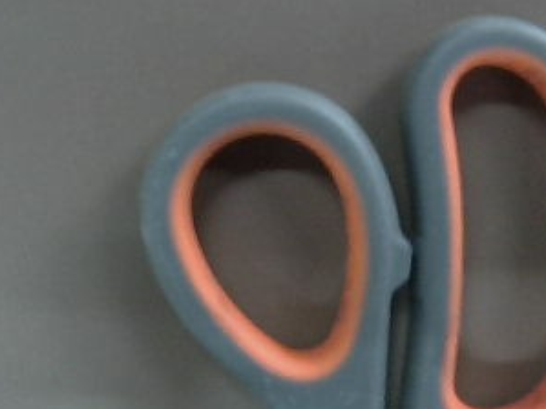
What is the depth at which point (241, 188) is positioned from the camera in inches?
5.62

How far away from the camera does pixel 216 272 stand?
0.145 metres

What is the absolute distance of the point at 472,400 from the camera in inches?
5.81

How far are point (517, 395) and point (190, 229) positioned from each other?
0.064 m

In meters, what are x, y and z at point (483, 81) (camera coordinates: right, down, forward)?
(0.035, -0.021, 0.141)

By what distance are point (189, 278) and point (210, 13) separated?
0.144 feet

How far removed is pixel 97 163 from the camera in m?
0.142

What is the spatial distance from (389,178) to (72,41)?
0.057m

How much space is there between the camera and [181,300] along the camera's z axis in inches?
5.61

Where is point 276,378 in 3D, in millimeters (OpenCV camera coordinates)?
(1, 29, 140)

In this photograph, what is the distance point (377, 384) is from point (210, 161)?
46 millimetres

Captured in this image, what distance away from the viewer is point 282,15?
0.140 meters

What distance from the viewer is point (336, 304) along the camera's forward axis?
14.5 centimetres

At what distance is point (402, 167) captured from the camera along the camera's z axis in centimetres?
14.2

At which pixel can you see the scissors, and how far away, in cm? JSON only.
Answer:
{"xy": [380, 397], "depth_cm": 14.0}
